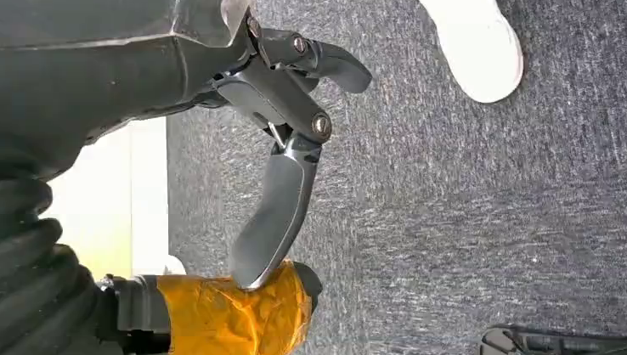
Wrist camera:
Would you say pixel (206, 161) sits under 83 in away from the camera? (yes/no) Yes
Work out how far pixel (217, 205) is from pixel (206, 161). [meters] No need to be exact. ~0.15 m
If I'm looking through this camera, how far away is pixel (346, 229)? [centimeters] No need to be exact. ~73 cm
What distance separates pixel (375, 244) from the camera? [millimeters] ~678 mm
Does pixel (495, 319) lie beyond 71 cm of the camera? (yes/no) No
